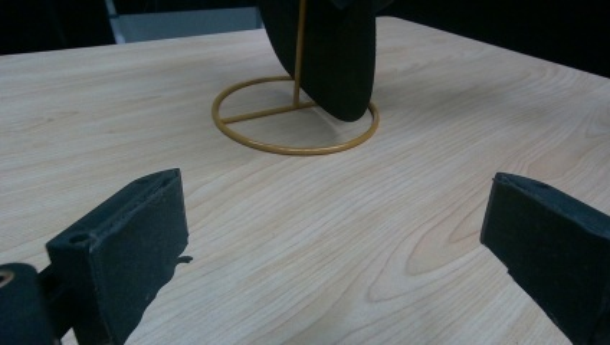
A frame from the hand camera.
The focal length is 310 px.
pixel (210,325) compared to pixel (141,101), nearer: Pixel (210,325)
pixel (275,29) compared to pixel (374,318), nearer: Pixel (374,318)
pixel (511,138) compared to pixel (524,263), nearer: Pixel (524,263)
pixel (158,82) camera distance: 0.343 m
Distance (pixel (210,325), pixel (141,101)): 0.246 m
